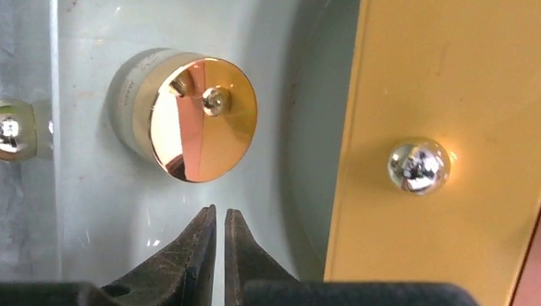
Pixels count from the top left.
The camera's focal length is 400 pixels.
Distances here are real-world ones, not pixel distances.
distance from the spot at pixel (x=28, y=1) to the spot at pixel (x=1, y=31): 0.7 inches
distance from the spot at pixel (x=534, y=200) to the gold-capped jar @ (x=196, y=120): 5.0 inches
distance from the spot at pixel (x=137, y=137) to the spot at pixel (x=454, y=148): 5.0 inches
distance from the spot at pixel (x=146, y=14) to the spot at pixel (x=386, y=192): 5.5 inches
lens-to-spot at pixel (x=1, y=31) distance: 6.3 inches
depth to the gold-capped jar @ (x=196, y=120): 6.7 inches
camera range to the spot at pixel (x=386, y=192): 6.9 inches
